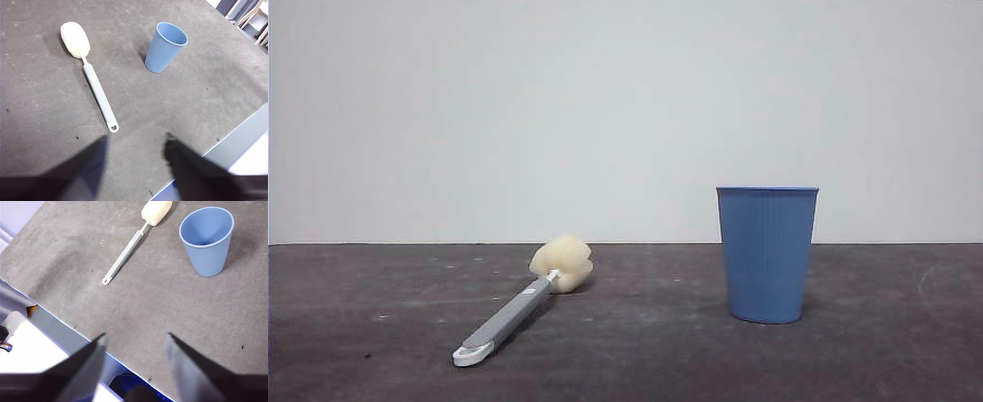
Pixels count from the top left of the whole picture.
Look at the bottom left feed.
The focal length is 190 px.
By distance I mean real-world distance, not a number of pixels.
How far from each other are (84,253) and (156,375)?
39.5cm

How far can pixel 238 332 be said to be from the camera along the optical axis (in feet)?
1.031

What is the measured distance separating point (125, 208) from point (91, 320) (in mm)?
361

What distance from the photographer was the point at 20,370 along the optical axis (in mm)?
448

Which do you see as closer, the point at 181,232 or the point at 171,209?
the point at 181,232

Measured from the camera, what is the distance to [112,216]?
0.578m

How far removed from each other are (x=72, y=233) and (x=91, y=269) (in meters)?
0.194

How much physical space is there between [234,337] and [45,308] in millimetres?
460

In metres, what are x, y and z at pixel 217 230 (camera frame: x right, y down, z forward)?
(0.143, -0.126, 0.341)

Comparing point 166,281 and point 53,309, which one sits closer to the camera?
point 166,281

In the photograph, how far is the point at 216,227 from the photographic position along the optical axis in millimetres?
336

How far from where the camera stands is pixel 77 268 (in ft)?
1.764

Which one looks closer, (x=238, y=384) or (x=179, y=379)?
(x=238, y=384)

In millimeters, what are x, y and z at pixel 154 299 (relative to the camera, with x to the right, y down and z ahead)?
(37, -3, 400)

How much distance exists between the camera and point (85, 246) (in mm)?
566

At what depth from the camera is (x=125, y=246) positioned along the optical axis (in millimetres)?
503

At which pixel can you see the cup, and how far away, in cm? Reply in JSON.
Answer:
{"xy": [208, 240], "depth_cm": 36.9}

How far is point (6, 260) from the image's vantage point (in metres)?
0.710
